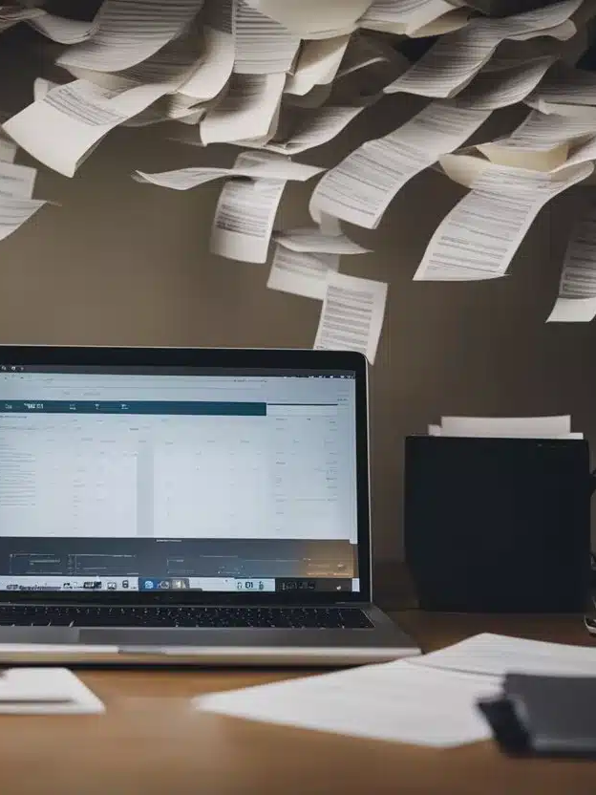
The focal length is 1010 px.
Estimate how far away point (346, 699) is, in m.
0.646
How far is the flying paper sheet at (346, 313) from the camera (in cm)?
107.7
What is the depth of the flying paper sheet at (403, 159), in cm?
101.0
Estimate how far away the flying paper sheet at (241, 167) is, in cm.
103.4
